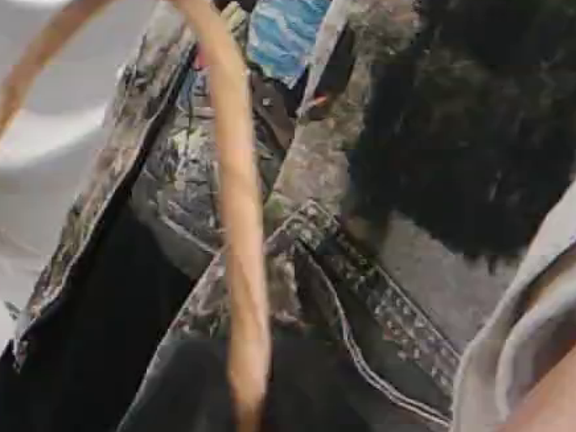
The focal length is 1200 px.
Query: Is point x=251, y=349 nearer to the camera than point x=8, y=321, or the other way round?
Result: point x=251, y=349
Query: How far is point x=251, y=349 to point x=283, y=427?
Result: about 1.4 cm
Query: How far apart, point to point, are point x=19, y=416 and point x=8, y=321?
Result: about 18.0 cm
Query: Distance of point x=283, y=427 from the lens?
Result: about 9.6 cm
Query: Point x=19, y=416 is how far from the camera?
Result: about 75.8 cm
